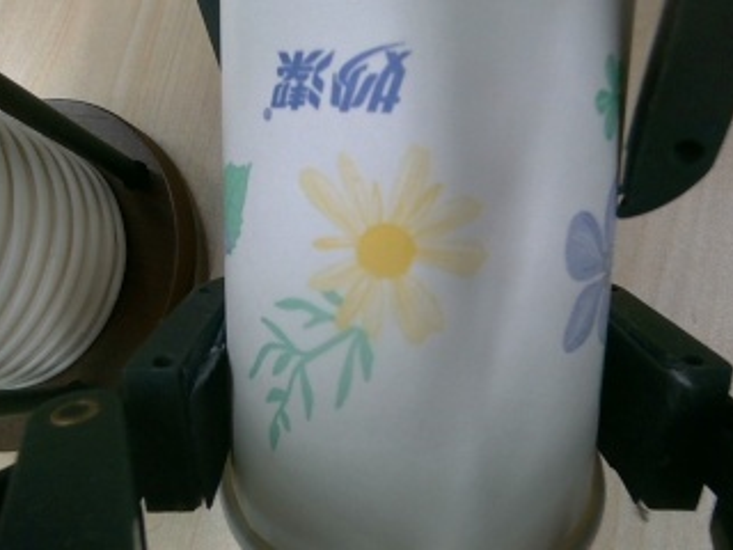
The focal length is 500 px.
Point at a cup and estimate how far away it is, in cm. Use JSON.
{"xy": [420, 111], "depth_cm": 4.4}
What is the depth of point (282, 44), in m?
0.048
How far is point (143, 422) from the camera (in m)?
0.061
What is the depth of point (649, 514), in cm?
11.2
